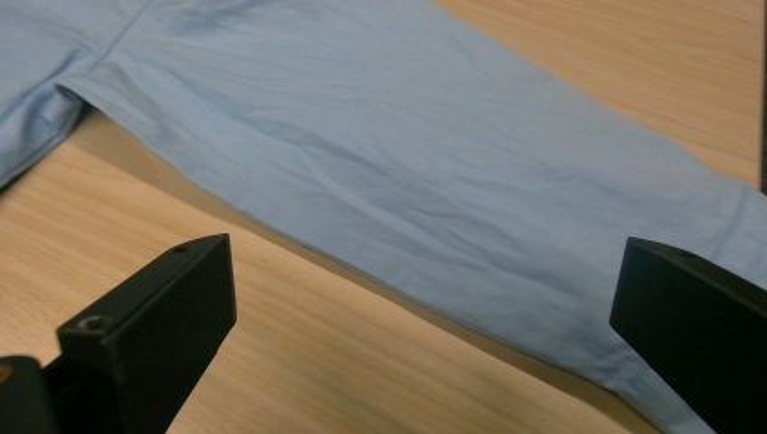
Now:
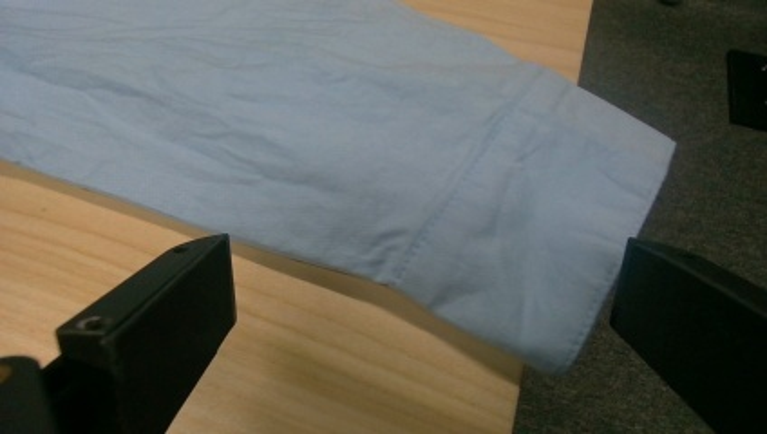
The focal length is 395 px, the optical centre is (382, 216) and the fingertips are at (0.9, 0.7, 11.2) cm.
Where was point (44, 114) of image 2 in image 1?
[258, 164]
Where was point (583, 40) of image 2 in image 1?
[758, 150]
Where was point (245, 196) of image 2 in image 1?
[474, 281]
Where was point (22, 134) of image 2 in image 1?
[241, 182]
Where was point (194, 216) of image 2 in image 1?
[418, 292]
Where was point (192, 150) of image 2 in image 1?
[413, 225]
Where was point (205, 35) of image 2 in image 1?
[409, 105]
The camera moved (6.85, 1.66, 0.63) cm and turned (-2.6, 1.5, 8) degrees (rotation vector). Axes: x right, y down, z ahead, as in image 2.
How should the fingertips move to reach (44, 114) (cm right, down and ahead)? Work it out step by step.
Match in image 1: (258, 164)
Lens distortion: small
Corrected for the turn = (258, 164) rotated by (2.6, -1.5, -8) degrees = (238, 164)
Shift in x = 238 − 44 = 194 px
Pixels from centre = 238 − 382 = -144 px
Depth = (focal length × move right − pixels from centre × move ahead) ÷ shift = (395 × 6.85 − (-144) × 0.63) ÷ 194 = (2705.75 − (-90.72)) ÷ 194 = 2796.47 ÷ 194 = 14.4 cm
Right of the camera ≈ -12.5 cm
Down from the camera ≈ -3.8 cm
From the fingertips = (right, down, depth) − fingertips = (-12.5, -3.8, 14.4) − (0.9, 0.7, 11.2) = (-13.4, -4.5, 3.2) cm
Would the fingertips close on that exact spot? no
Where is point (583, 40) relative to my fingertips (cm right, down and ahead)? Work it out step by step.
Match in image 1: (758, 150)
Lens distortion: small
Corrected for the turn = (758, 150) rotated by (2.6, -1.5, -8) degrees = (729, 83)
Shift in x = 729 − 583 = 146 px
Pixels from centre = 729 − 382 = 347 px
Depth = (focal length × move right − pixels from centre × move ahead) ÷ shift = (395 × 6.85 − 347 × 0.63) ÷ 146 = (2705.75 − 218.61) ÷ 146 = 2487.14 ÷ 146 = 17.0 cm
Right of the camera = (x − centre x) × depth ÷ focal length = (583 − 382) × 17.0 ÷ 395 = 8.7 cm
Down from the camera = (y − centre y) × depth ÷ focal length = (40 − 216) × 17.0 ÷ 395 = -7.6 cm
From the fingertips = (right, down, depth) − fingertips = (8.7, -7.6, 17.0) − (0.9, 0.7, 11.2) = (7.8, -8.3, 5.8) cm
Would the fingertips close on that exact spot? no
